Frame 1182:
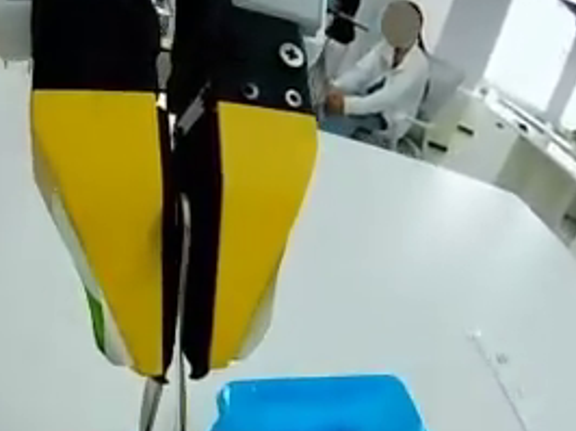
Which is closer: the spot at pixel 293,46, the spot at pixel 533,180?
spot at pixel 293,46

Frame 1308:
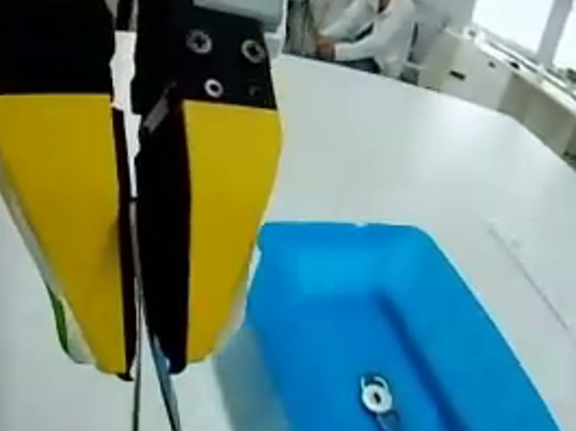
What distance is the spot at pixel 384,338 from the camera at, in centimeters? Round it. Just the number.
27

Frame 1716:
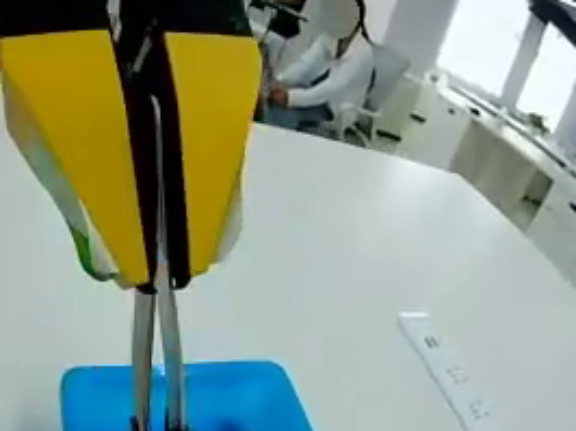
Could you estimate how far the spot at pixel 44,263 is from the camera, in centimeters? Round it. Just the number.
30

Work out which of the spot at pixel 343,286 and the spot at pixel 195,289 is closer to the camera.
spot at pixel 195,289

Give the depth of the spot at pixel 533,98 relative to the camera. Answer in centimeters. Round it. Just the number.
531

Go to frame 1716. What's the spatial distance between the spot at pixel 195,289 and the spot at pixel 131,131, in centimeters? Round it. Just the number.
29

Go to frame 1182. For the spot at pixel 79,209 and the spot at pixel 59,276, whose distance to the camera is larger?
spot at pixel 59,276

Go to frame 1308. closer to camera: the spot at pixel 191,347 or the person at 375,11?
spot at pixel 191,347

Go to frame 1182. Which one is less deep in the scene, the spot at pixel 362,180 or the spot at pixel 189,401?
spot at pixel 189,401

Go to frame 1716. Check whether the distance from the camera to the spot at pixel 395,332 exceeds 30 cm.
yes

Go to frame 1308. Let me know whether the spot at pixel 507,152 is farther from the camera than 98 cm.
no

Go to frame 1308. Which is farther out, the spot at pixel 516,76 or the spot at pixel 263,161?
spot at pixel 516,76

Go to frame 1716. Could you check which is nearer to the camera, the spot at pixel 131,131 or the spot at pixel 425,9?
spot at pixel 131,131

